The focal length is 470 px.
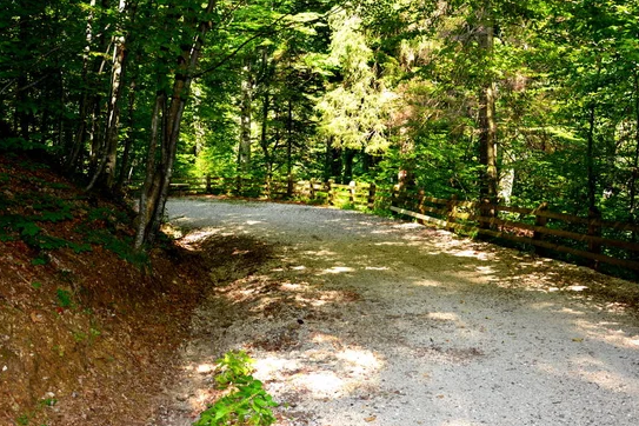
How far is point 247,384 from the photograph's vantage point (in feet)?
14.2

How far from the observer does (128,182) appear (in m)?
14.8

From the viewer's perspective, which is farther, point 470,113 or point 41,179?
point 470,113

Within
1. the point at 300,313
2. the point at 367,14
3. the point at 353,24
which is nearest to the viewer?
the point at 300,313

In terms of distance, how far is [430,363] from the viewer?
4.73 metres

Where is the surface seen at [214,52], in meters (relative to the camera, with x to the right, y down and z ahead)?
(-2.87, -4.41, 13.16)

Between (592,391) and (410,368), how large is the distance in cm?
158

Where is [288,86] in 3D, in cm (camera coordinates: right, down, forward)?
(-149, -620, 2338)

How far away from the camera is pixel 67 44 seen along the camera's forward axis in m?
6.04

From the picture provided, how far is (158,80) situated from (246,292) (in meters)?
3.35

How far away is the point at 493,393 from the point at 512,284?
387 centimetres

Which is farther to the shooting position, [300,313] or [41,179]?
[41,179]

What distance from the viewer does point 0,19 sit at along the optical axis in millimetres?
5593

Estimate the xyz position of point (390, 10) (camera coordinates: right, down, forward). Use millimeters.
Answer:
(1564, -4488, 10533)

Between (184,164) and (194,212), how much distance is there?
28.6 feet

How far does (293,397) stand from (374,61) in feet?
51.0

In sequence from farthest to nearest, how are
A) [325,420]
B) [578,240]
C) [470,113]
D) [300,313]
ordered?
[470,113] > [578,240] > [300,313] > [325,420]

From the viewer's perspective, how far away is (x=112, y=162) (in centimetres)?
926

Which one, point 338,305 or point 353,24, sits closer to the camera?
point 338,305

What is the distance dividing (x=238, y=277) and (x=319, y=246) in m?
2.59

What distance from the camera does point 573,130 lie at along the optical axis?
1272cm

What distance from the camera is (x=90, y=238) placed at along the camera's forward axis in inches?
245

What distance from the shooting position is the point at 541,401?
12.7ft
